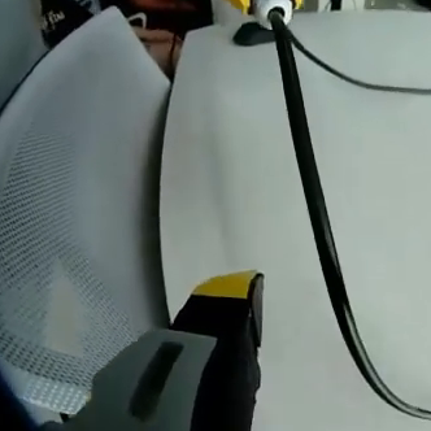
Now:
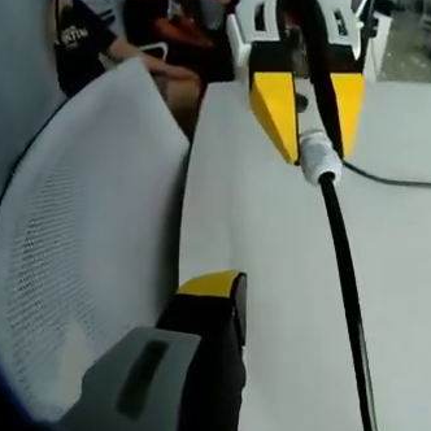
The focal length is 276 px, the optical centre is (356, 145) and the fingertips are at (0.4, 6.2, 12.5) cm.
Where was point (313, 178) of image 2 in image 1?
[262, 16]
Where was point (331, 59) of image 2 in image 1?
out of view
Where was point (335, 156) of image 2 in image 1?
out of view
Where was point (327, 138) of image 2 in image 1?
out of view
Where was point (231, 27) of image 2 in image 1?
out of view
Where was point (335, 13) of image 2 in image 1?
out of view
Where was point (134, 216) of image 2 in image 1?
[115, 153]
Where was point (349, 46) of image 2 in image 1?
out of view
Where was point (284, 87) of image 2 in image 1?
out of view
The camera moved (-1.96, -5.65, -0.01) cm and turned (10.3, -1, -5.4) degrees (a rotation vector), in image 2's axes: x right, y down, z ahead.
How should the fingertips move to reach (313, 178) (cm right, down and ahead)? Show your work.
Match in image 1: (262, 16)
Lens distortion: too large to triangulate
Depth ≈ 13.2 cm
Right of the camera = (x - centre x) * depth / focal length = (313 - 356) * 13.2 / 276 = -2.1 cm
Down from the camera = (y - centre y) * depth / focal length = (178 - 145) * 13.2 / 276 = 1.6 cm
From the fingertips = (right, down, depth) - fingertips = (-2.1, 1.6, 13.2) - (0.4, 6.2, 12.5) = (-2.5, -4.6, 0.7) cm
Is that point where the fingertips would close? no
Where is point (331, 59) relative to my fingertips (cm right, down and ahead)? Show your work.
Match in image 1: out of view, so can't triangulate
Depth ≈ 15.9 cm
Right of the camera ≈ -1.5 cm
Down from the camera ≈ -5.2 cm
From the fingertips = (right, down, depth) - fingertips = (-1.5, -5.2, 15.9) - (0.4, 6.2, 12.5) = (-1.9, -11.4, 3.4) cm
Is that point where the fingertips would close? no
